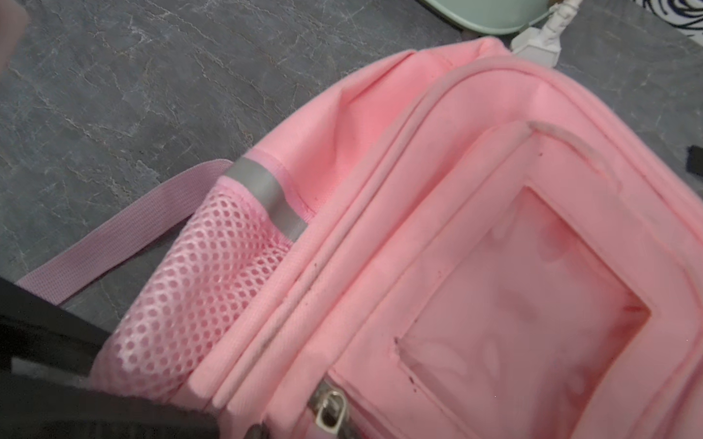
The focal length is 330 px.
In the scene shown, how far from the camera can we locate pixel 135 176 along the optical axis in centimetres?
20.7

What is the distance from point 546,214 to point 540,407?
0.066m

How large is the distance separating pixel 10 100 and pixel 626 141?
376mm

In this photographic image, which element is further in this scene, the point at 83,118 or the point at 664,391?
the point at 83,118

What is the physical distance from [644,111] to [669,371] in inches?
9.95

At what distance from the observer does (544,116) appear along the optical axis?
144mm

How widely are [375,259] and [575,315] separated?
0.287ft

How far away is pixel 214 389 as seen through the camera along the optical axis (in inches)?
3.31

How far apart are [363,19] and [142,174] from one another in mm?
226

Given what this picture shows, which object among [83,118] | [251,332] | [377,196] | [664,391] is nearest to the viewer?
[251,332]

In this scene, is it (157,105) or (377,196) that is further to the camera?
(157,105)

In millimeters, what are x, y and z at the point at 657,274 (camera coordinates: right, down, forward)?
(115, 20, 144)

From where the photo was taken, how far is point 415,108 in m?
0.124

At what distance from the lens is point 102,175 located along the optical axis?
0.203 m

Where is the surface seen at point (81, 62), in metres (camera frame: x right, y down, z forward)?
(-0.218, -0.119, 0.235)

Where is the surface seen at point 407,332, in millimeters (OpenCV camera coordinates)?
(17, 34, 109)

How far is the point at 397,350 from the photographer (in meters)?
0.107

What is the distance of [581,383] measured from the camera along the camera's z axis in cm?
13.5

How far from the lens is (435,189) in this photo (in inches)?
4.84

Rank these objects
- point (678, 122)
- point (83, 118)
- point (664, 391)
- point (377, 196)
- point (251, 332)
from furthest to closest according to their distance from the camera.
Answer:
point (678, 122)
point (83, 118)
point (664, 391)
point (377, 196)
point (251, 332)

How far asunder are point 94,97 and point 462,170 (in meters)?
0.266

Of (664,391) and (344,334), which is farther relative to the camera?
(664,391)

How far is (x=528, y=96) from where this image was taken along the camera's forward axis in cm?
14.4
